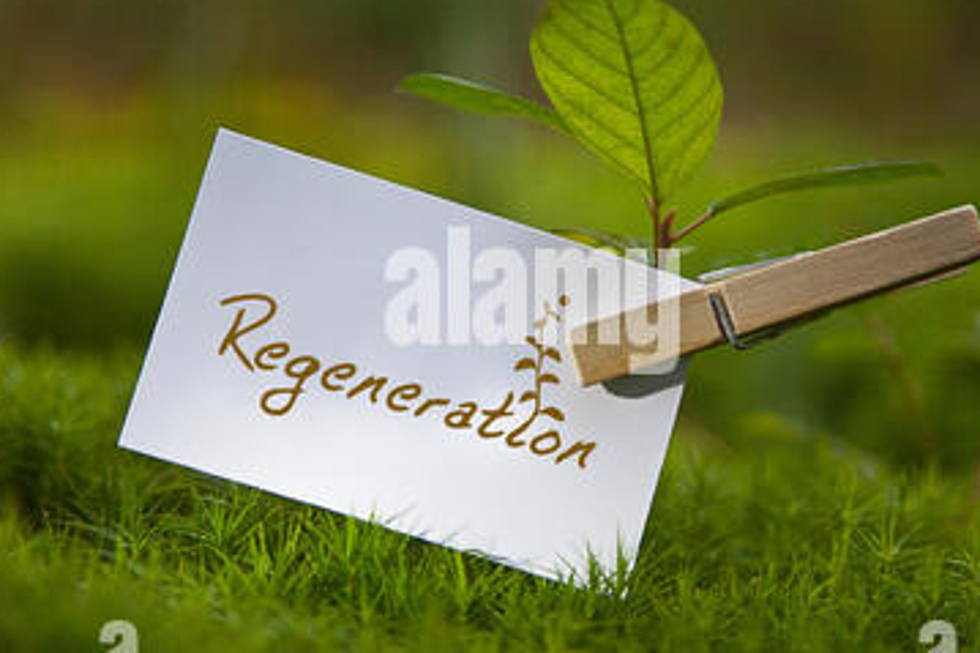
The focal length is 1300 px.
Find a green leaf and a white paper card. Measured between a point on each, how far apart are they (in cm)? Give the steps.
Green leaf: pixel (825, 181), depth ~ 22.4 cm
White paper card: pixel (388, 400), depth ~ 22.6 cm
Offset in the image plane ~ 8.4 cm
Depth offset = 22.6 - 22.4 = 0.2 cm
Straight-line distance = sqrt(offset in the image plane**2 + depth offset**2) = sqrt(8.4**2 + 0.2**2) = 8.4 cm
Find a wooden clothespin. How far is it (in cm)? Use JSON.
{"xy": [782, 293], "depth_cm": 21.3}
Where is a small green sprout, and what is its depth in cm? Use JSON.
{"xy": [634, 105], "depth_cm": 21.9}
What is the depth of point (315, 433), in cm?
22.5
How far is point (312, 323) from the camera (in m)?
0.23
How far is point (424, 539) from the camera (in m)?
0.22
